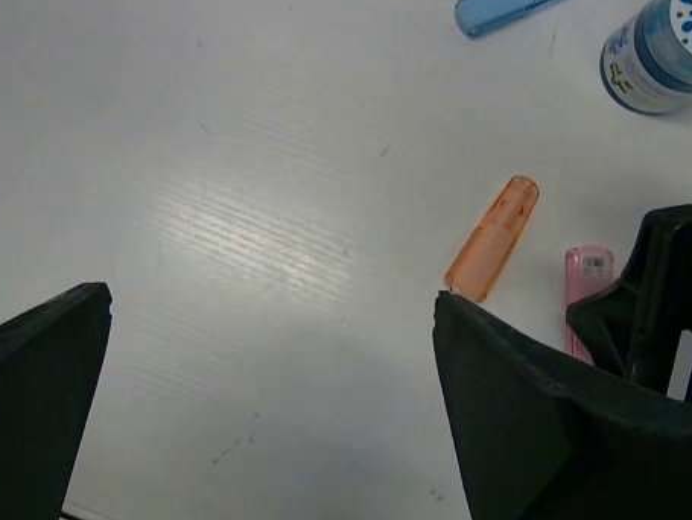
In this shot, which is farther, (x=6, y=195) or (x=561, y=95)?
(x=561, y=95)

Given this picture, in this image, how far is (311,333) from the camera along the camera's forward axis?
1.212 feet

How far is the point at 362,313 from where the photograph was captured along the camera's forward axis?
0.373 m

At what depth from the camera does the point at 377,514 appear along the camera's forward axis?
0.364 metres

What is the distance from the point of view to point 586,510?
75 mm

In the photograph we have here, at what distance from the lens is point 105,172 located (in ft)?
1.207

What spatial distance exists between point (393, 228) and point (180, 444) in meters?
0.186

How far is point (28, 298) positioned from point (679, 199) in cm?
41.5

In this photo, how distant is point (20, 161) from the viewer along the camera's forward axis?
364 millimetres

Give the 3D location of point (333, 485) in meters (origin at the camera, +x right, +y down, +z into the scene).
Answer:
(-0.008, 0.135, 0.363)

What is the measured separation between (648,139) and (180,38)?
31.1 cm

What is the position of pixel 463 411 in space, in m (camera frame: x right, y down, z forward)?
(0.024, 0.031, 0.126)

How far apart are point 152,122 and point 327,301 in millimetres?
161

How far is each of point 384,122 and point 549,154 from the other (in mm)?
108

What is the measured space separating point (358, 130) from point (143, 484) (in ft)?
0.838

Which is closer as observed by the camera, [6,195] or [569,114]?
[6,195]

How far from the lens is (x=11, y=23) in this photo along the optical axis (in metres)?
0.371

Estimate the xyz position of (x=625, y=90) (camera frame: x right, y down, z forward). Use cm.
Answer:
(17.3, -10.6, 38.2)

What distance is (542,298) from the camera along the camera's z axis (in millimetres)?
382

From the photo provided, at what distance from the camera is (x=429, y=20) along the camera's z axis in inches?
15.46
